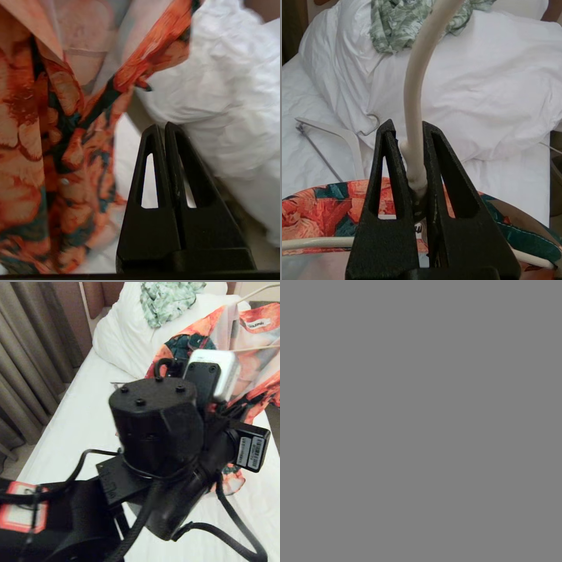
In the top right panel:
Could you estimate how far the spot at pixel (296, 42) is from the camera (m)? A rough figure will do. Format: JSON
Answer:
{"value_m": 1.85}
What's the z-distance of the spot at pixel (392, 59) from the camera (m)? A rough figure will do. Format: JSON
Answer:
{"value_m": 0.90}
Checking: how far is the spot at pixel (320, 137) from my camera right now (m)? A rough figure will do. Format: JSON
Answer:
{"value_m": 1.01}
Estimate depth: the spot at pixel (515, 57). In m, please. A rough figure will do. Format: JSON
Answer:
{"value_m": 0.96}
